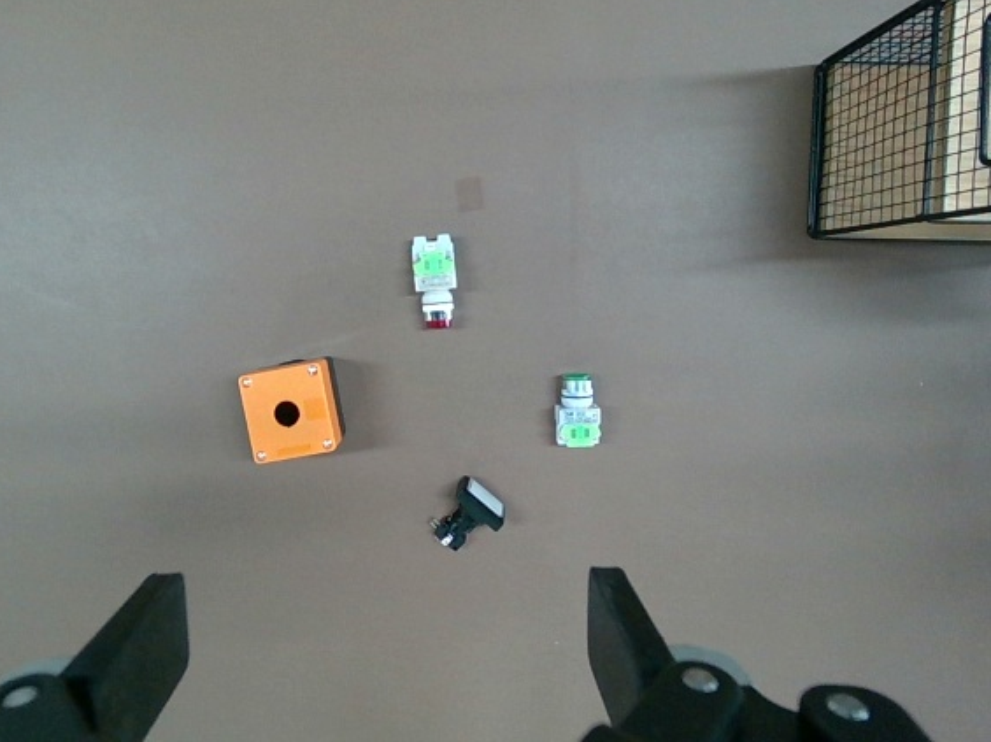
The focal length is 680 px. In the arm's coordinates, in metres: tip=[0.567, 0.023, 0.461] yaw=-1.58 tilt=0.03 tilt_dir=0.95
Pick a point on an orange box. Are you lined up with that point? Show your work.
Orange box: pixel (290, 411)
Spot straight below the gripper: (438, 360)
Gap right in the image ≈ -0.126 m
Gap up in the image ≈ -0.035 m
Image right, in the arm's axes = (cos(yaw), sin(yaw)) = (cos(-1.58), sin(-1.58)) = (-0.009, -1.000)
Image up, in the arm's axes = (-sin(yaw), cos(yaw)) = (1.000, -0.009)
Move = gap right × image right + gap up × image up = -0.126 × (-0.009, -1.000) + (-0.035) × (1.000, -0.009) = (-0.034, 0.126) m
New position = tip + move = (0.567, 0.023) + (-0.034, 0.126) = (0.533, 0.149) m
Distance to move = √((-0.034)² + 0.126²) = 0.131 m
Lined up (within 0.02 m)? 0.131 ≥ 0.02, so no
